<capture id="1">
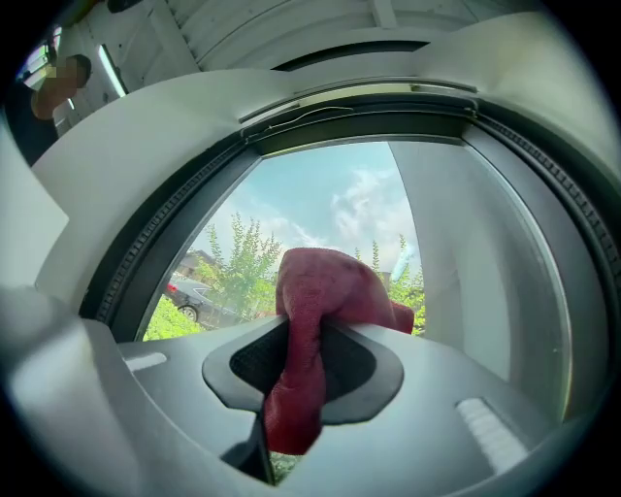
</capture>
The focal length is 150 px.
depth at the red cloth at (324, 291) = 9.9 cm
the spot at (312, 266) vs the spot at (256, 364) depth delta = 4.5 cm
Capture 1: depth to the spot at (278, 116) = 34.6 cm
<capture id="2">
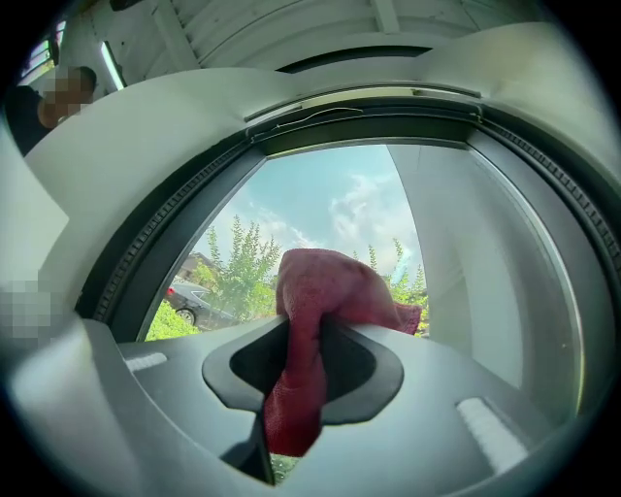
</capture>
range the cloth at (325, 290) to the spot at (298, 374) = 6.7 cm
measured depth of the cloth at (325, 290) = 9.9 cm
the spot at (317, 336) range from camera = 9.5 cm
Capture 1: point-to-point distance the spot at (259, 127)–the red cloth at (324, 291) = 52.4 cm
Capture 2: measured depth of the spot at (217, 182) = 31.0 cm
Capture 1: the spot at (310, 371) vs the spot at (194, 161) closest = the spot at (310, 371)
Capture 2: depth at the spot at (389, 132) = 31.1 cm
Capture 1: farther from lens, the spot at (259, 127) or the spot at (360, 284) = the spot at (259, 127)
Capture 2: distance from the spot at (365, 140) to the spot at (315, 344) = 48.6 cm
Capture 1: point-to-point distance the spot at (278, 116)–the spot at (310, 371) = 54.7 cm
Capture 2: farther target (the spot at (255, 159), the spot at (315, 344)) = the spot at (255, 159)
